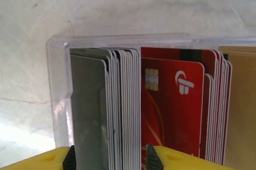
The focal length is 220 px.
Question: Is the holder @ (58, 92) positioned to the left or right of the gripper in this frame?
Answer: Left, that's it.

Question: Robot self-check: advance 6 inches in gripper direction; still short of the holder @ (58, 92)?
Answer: No.

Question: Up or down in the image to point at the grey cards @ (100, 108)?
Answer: Up from the camera's view.

